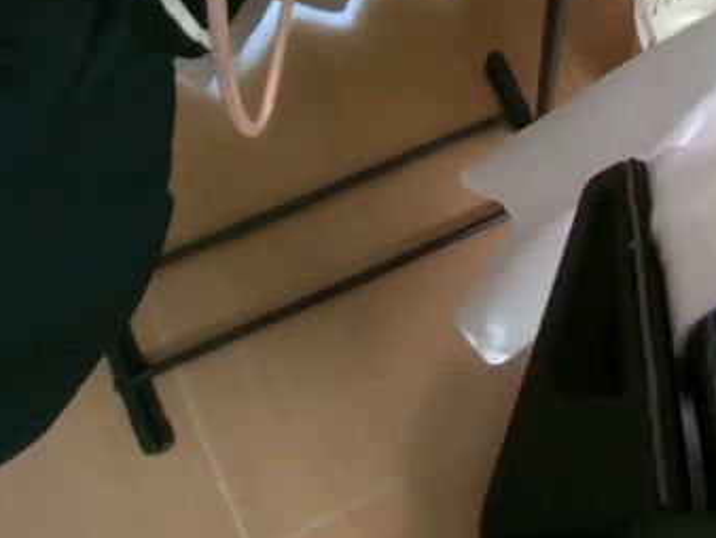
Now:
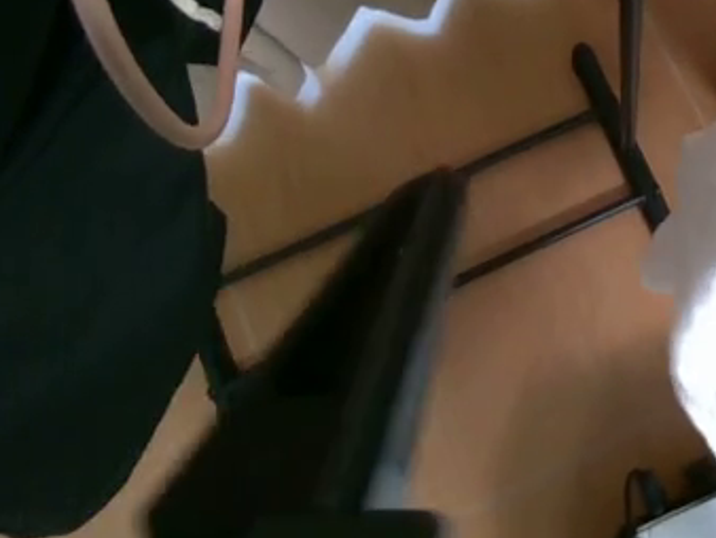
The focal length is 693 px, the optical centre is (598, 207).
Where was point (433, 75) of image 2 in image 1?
[346, 70]
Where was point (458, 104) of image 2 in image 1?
[371, 100]
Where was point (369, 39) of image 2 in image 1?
[281, 31]
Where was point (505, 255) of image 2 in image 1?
[416, 245]
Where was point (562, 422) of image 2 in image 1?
[470, 402]
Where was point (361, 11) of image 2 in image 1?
[275, 2]
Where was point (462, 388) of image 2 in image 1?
[373, 372]
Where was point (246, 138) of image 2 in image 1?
hidden
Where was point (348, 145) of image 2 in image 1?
[258, 134]
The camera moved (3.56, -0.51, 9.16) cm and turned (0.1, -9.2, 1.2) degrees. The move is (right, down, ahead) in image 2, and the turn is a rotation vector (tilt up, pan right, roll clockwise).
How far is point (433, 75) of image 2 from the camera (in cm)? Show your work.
In image 1: (346, 70)
Lens distortion: small
Corrected for the turn = (346, 70) rotated by (-0.1, 9.2, -1.2) degrees = (463, 81)
Disparity in x = 463 - 433 = 30 px
Pixels from centre = 463 - 598 = -135 px
Depth = (focal length × move right - pixels from centre × move ahead) / disparity = (693 × 3.56 - (-135) × 9.16) / 30 = (2467.08 - (-1236.6)) / 30 = 3703.68 / 30 = 123.5 cm
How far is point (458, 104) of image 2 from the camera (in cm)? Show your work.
In image 1: (371, 100)
Lens distortion: small
Corrected for the turn = (371, 100) rotated by (-0.1, 9.2, -1.2) degrees = (487, 109)
Disparity in x = 487 - 458 = 29 px
Pixels from centre = 487 - 598 = -111 px
Depth = (focal length × move right - pixels from centre × move ahead) / disparity = (693 × 3.56 - (-111) × 9.16) / 29 = (2467.08 - (-1016.76)) / 29 = 3483.84 / 29 = 120.1 cm
